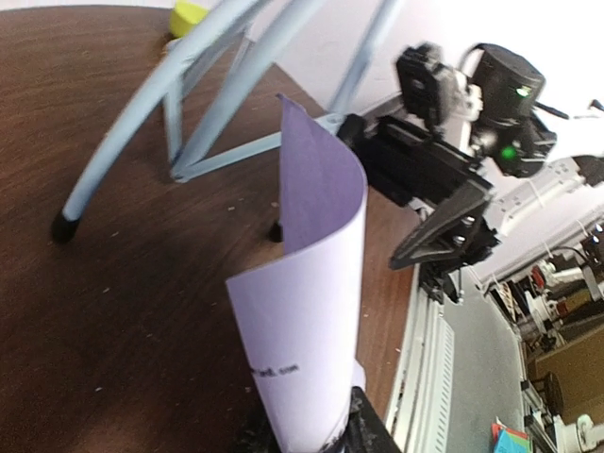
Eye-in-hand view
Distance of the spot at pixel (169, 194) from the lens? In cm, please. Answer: 27.9
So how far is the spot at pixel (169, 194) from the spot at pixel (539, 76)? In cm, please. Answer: 34.8
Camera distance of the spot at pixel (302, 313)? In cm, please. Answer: 4.9
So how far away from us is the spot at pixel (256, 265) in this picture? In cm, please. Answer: 30.7
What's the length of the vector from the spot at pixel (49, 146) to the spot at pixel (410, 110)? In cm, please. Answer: 30.1
